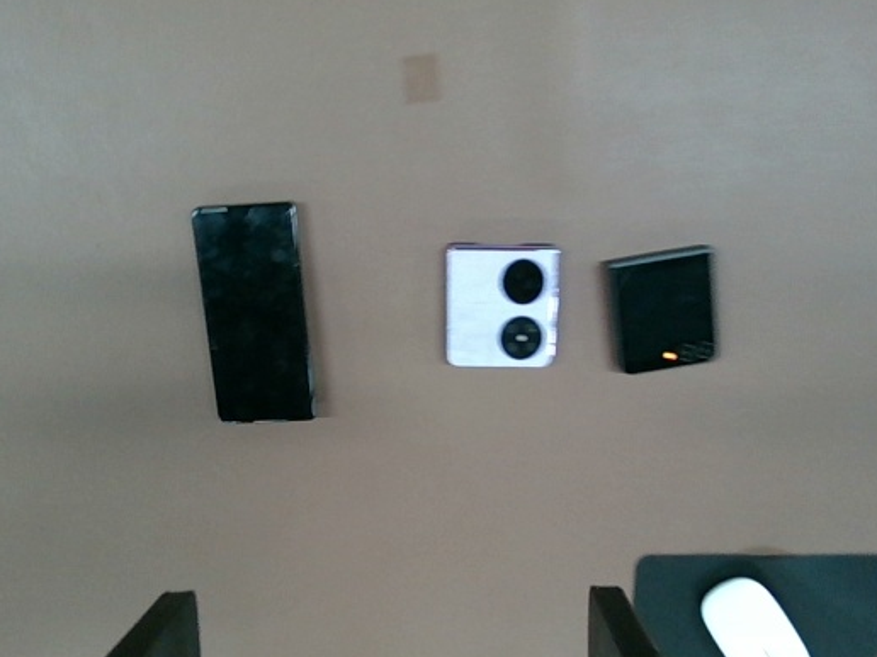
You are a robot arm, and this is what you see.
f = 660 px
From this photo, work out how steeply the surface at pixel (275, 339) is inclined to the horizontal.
Approximately 1 deg
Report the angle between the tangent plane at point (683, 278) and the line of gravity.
Approximately 90 deg
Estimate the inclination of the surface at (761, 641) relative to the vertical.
Approximately 88 deg
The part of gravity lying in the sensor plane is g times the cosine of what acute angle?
Approximately 78 deg
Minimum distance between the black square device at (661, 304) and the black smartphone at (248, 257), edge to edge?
Approximately 20.9 centimetres
